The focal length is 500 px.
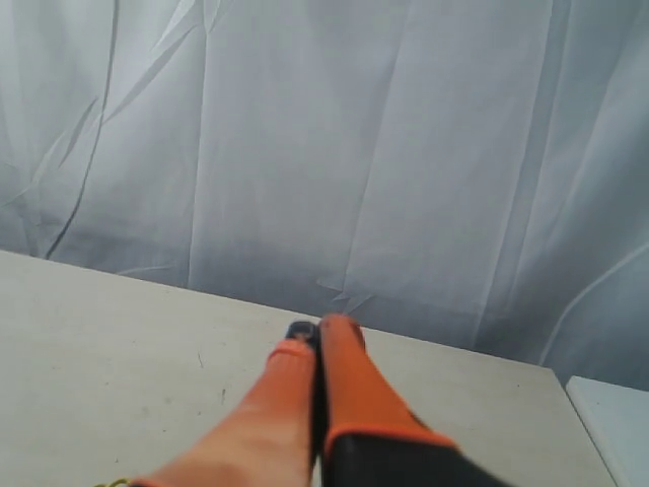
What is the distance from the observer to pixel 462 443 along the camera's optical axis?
56.0cm

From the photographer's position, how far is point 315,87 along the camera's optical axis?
66.0 centimetres

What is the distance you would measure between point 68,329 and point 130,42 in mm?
374

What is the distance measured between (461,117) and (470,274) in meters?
0.237

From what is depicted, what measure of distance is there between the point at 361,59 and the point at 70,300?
0.484 metres

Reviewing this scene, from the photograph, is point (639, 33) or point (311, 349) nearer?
point (311, 349)

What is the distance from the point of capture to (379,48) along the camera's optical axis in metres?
0.626

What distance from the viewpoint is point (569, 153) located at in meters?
0.648

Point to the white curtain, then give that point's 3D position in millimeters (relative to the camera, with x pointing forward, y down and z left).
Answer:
[406, 152], at (679, -95, -113)

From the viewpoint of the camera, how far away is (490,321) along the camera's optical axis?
2.535 ft

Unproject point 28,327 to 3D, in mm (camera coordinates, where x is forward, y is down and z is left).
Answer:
(590, 122, 344)

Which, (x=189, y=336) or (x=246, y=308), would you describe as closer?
(x=189, y=336)

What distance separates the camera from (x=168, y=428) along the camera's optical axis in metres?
0.501

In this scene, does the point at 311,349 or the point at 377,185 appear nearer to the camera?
the point at 311,349

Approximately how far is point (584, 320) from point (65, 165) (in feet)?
2.663

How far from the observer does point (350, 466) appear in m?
0.063

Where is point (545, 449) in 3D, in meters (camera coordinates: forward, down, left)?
(0.577, 0.260, -0.254)

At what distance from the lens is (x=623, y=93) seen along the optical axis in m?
0.610
